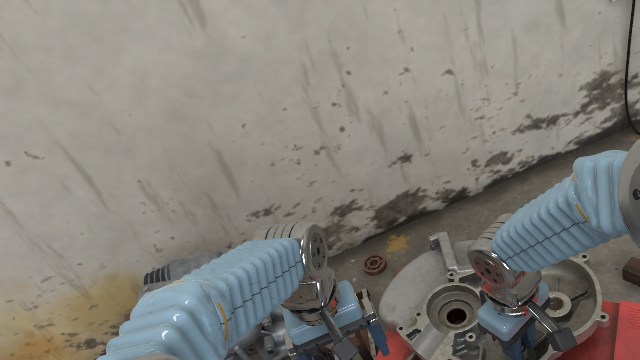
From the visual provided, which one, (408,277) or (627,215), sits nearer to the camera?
(627,215)

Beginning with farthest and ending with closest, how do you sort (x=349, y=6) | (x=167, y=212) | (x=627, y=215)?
(x=167, y=212) → (x=349, y=6) → (x=627, y=215)

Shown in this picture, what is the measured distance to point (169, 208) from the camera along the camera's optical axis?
131.1cm

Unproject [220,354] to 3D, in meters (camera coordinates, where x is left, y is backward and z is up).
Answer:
(0.078, -0.448, -0.136)

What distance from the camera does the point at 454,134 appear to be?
138.1 cm

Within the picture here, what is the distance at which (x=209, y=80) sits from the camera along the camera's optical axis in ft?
3.81

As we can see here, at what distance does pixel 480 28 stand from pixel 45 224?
41.00 inches

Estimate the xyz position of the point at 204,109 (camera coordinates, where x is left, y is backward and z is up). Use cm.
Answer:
(24.1, -119.4, 14.7)

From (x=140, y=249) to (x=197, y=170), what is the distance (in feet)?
0.84

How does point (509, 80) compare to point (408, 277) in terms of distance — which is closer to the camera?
point (408, 277)

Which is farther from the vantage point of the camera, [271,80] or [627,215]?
[271,80]

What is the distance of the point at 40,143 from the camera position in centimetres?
115.3

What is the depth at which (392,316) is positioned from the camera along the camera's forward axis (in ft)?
3.33

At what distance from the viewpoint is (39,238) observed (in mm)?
1277

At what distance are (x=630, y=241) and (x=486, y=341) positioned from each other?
53.7cm

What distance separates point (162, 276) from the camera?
1.20m

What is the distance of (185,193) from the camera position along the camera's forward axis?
129.9 cm

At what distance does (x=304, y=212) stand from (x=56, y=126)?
58.6 cm

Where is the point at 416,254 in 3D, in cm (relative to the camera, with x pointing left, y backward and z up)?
(-23.9, -142.0, -18.5)

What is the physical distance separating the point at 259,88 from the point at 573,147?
84.9cm

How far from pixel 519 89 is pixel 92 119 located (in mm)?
953

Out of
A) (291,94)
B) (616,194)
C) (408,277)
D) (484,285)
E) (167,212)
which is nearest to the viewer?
(616,194)

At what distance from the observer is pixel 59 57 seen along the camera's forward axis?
1068 mm
